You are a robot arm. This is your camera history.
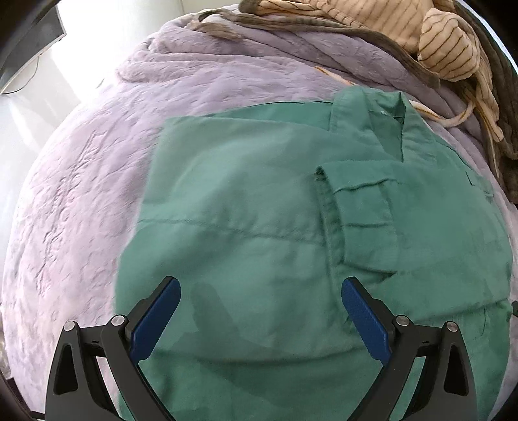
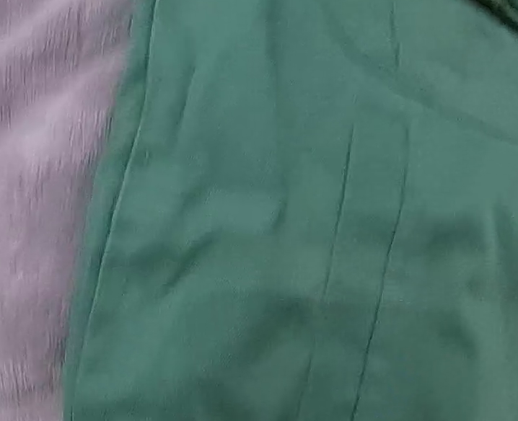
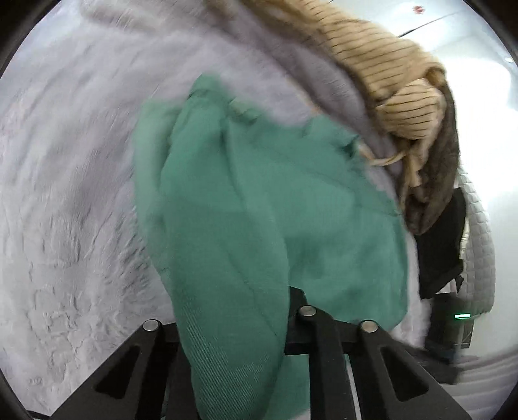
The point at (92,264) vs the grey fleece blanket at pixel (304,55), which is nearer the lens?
The point at (92,264), by the look of it.
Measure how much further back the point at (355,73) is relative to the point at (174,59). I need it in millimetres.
Something like 120 mm.
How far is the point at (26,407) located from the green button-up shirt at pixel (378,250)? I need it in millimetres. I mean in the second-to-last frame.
Best guess: 128 mm.
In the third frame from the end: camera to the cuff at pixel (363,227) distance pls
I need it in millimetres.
Close to 146 mm.
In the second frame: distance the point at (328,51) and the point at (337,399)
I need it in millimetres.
Estimated: 123 mm.
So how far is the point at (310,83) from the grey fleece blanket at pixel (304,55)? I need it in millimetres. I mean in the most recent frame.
62 mm or so.
